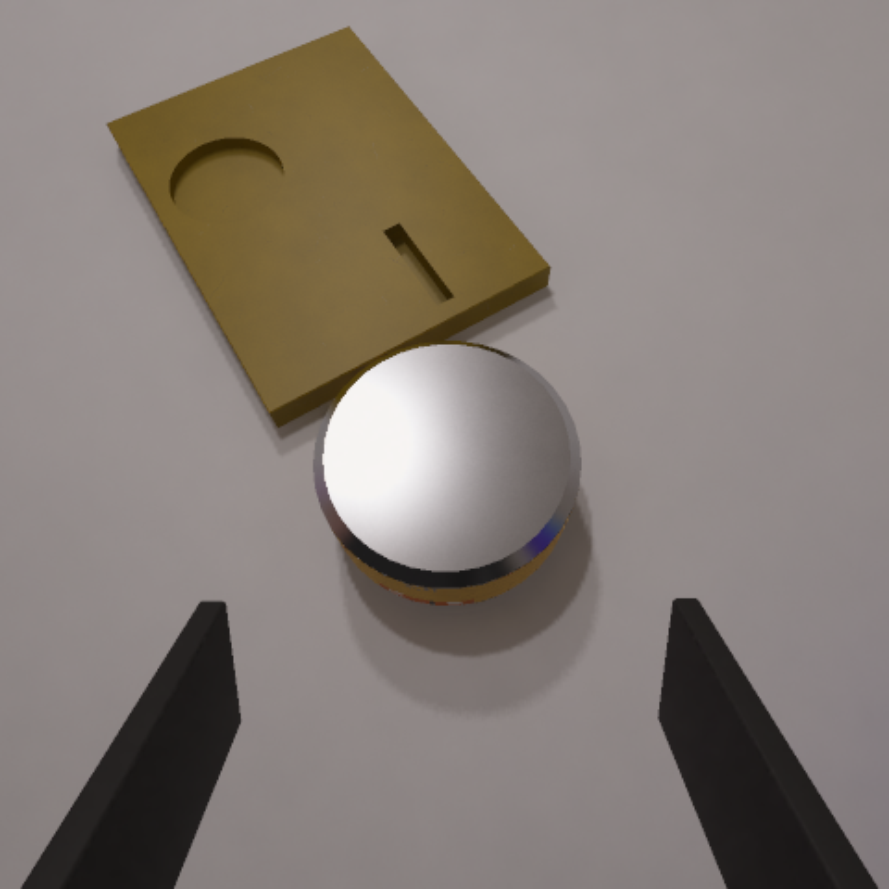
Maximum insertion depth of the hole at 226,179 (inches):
0.2
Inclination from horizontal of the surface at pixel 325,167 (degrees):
0
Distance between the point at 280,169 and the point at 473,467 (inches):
6.9
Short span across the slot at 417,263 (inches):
0.3
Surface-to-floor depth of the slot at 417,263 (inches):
0.3
